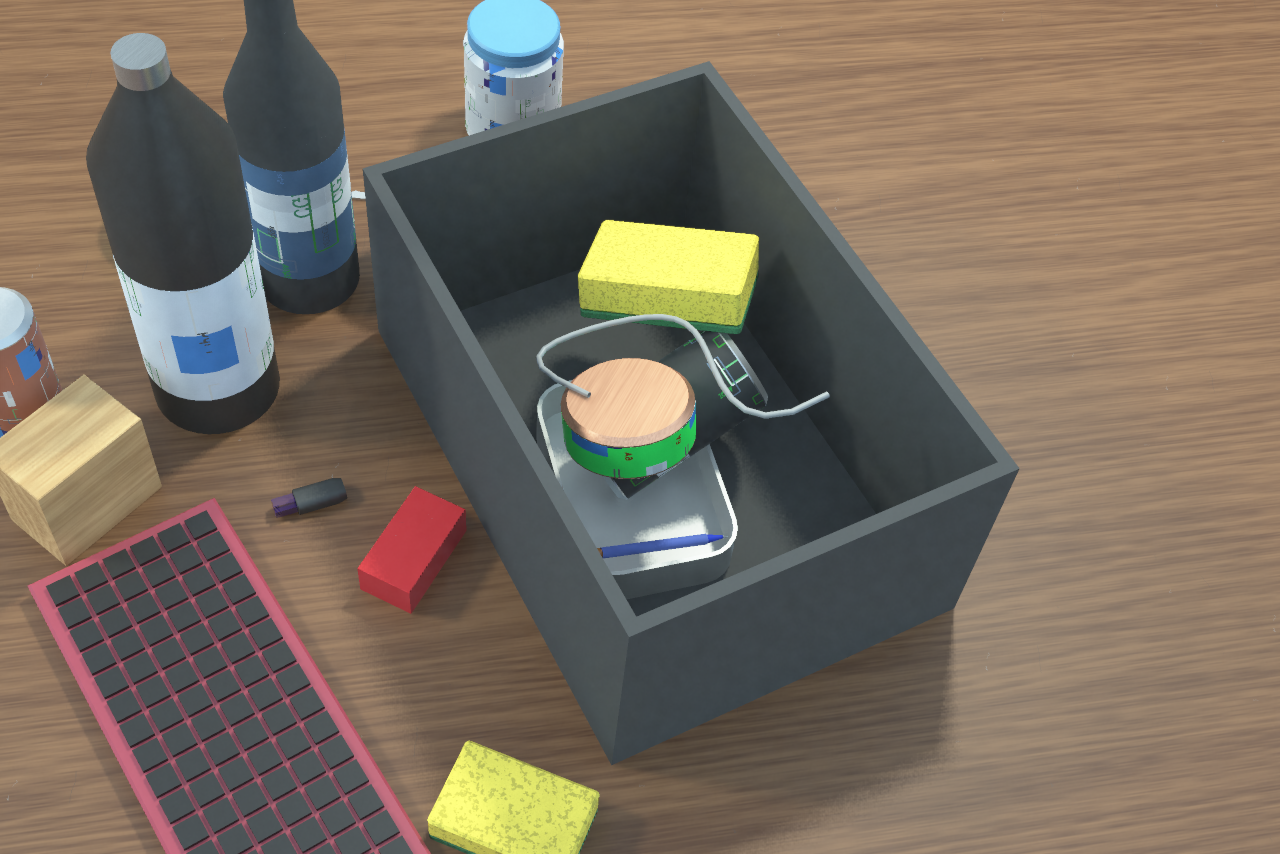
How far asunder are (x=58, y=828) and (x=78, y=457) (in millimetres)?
227

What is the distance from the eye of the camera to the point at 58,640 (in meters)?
1.022

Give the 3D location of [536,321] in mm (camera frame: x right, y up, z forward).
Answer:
(-77, 79, 1211)

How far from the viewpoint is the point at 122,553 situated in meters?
1.057

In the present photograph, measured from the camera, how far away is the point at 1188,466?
46.42 inches

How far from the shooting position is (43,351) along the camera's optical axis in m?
1.045

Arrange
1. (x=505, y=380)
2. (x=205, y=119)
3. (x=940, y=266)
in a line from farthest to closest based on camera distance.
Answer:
(x=940, y=266)
(x=505, y=380)
(x=205, y=119)

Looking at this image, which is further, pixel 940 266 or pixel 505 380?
pixel 940 266

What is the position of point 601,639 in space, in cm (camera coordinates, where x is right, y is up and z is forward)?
(-2.2, -12.2, 92.9)

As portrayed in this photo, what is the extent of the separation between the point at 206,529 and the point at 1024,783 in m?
0.554

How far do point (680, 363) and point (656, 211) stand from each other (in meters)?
0.197

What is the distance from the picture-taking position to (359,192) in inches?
50.13

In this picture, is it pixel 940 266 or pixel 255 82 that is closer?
pixel 255 82

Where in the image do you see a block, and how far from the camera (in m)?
[75,469], 1.017 m

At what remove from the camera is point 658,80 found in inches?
44.41

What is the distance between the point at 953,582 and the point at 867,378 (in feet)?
0.474

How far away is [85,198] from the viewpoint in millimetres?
1253

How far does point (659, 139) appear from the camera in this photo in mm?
1168
